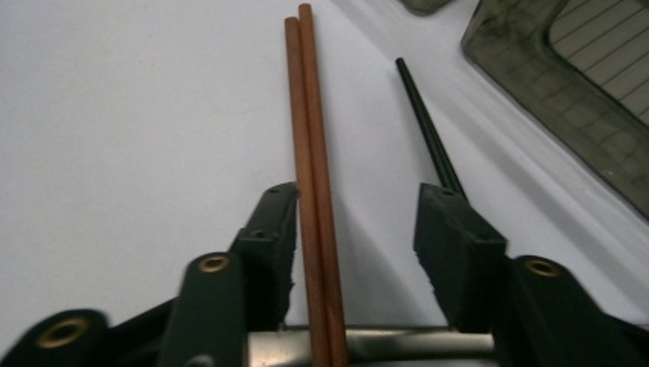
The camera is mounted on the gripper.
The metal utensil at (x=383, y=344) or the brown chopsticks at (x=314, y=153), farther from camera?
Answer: The brown chopsticks
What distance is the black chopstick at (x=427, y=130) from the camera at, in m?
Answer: ~0.147 m
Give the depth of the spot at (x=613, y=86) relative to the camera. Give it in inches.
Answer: ~6.2 in
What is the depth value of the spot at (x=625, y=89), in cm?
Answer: ~15.6 cm
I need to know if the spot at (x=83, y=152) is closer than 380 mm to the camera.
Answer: Yes
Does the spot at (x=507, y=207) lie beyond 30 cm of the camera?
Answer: No
